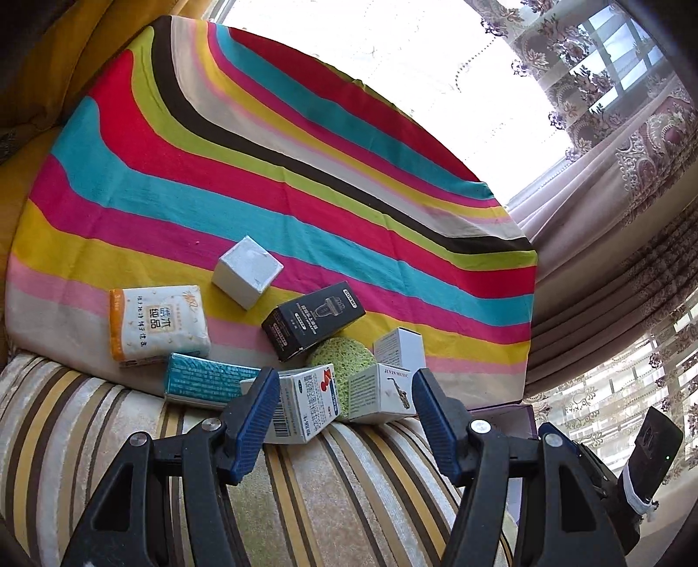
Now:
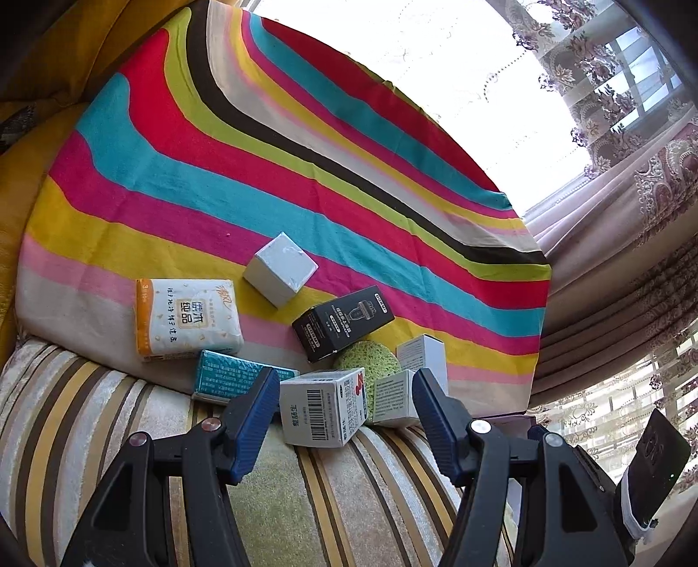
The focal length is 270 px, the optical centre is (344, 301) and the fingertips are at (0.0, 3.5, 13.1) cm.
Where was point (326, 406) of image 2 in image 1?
[286, 402]
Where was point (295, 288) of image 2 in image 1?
[259, 289]
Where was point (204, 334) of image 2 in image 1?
[172, 338]
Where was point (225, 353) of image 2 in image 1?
[193, 355]
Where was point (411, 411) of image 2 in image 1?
[384, 406]
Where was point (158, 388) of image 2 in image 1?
[133, 392]
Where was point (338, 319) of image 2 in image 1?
[303, 316]
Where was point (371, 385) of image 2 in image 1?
[345, 382]
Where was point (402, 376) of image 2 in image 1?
[373, 370]
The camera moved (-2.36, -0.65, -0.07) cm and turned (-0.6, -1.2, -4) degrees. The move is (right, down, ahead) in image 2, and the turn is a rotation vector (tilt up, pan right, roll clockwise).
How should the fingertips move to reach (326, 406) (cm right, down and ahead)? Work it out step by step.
Same point in image 1: (286, 402)
Lens distortion: too large to triangulate
Depth ≈ 14.2 cm
Right of the camera ≈ -1.0 cm
Down from the camera ≈ 5.8 cm
Offset = (right, down, depth) - fingertips = (-1.0, 5.8, 14.2) - (0.0, 3.5, 13.1) = (-1.0, 2.3, 1.1) cm
If I closed now, would that point be between the fingertips? no
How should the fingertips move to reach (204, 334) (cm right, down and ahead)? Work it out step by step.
Same point in image 1: (172, 338)
Lens distortion: too large to triangulate
Depth ≈ 15.5 cm
Right of the camera ≈ -8.9 cm
Down from the camera ≈ 2.1 cm
Offset = (right, down, depth) - fingertips = (-8.9, 2.1, 15.5) - (0.0, 3.5, 13.1) = (-8.9, -1.4, 2.4) cm
If I closed now, would that point be between the fingertips? no
